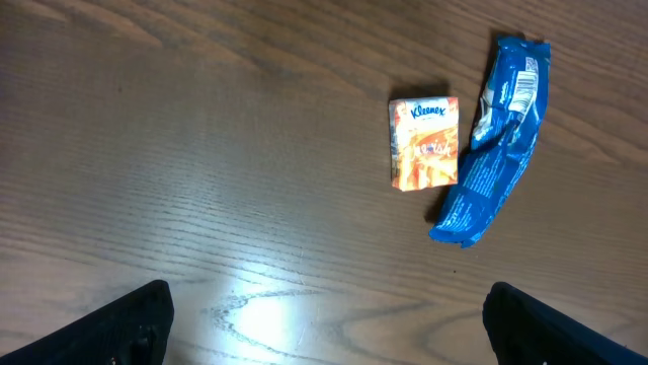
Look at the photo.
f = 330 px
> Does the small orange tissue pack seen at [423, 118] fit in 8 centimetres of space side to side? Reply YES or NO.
YES.
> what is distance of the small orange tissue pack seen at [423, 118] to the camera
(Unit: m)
0.261 metres.
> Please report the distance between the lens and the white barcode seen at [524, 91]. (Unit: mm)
271 millimetres.
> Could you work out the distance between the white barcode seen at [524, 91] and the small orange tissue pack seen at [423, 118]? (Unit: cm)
9.2 centimetres.
